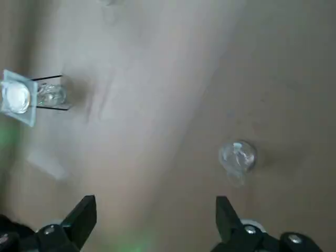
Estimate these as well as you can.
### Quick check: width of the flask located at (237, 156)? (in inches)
I'd estimate 3.5 in.

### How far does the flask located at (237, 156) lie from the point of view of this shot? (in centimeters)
Around 52.1 cm.

